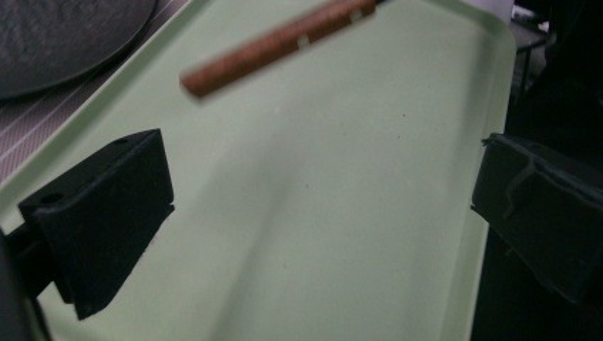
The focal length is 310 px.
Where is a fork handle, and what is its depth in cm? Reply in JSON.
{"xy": [278, 46], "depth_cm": 14.0}
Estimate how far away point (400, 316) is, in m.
0.179
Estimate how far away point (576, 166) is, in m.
0.066
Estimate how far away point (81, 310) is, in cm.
6.1
